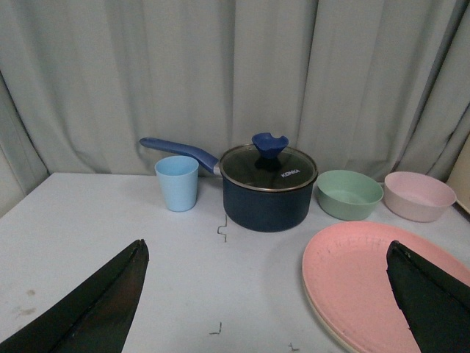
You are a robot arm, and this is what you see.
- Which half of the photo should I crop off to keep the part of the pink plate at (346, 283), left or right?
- left
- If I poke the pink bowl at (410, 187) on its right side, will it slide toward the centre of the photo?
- yes
